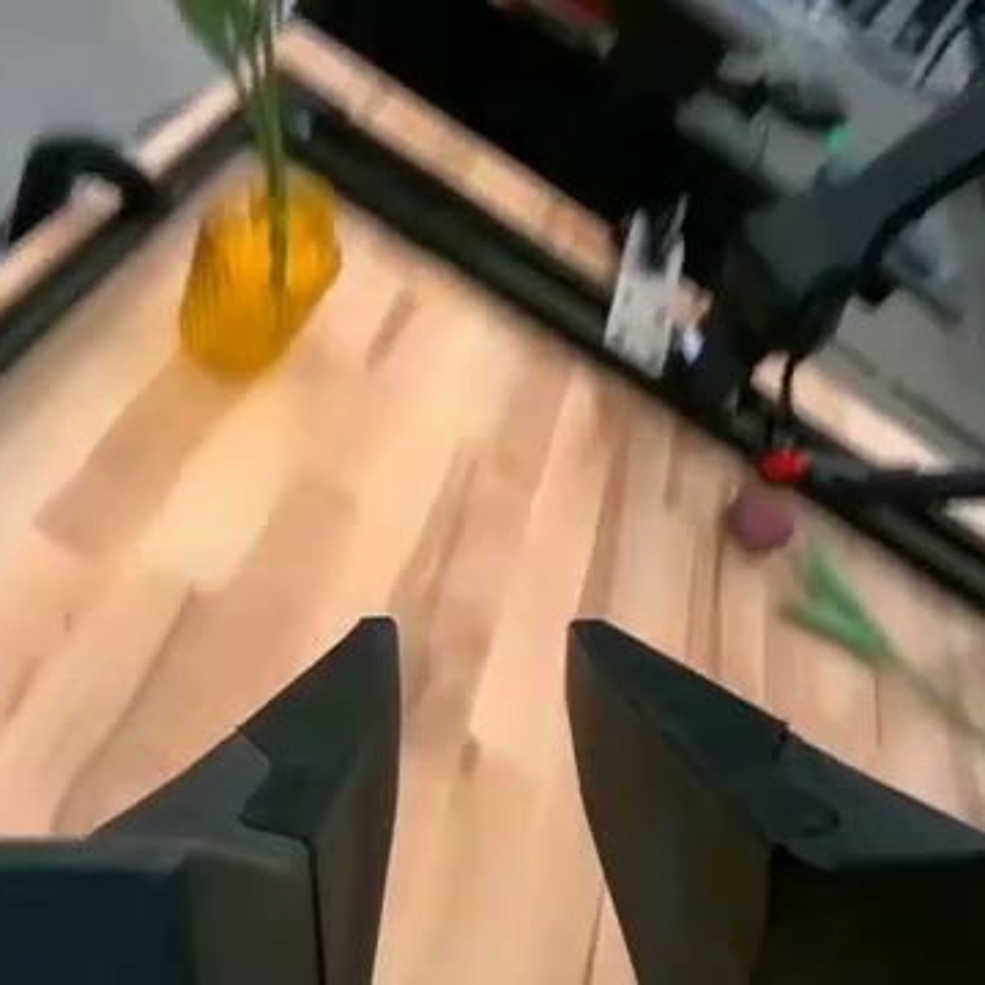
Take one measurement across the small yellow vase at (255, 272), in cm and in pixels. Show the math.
True span: about 6.8 cm
Opposite edges: (192, 258), (326, 288)
Span in the image = sqrt((326 - 192)^2 + (288 - 258)^2) = 137 px
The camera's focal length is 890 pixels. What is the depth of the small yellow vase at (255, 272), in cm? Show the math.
Distance = focal length * true span / span in the image = 890 * 6.8 / 137 = 44.2 cm
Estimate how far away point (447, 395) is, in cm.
55.5
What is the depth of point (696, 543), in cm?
58.5
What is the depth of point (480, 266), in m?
0.629
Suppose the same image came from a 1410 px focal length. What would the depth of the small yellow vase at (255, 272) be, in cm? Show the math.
Distance = focal length * true span / span in the image = 1410 * 6.8 / 137 = 70.0 cm
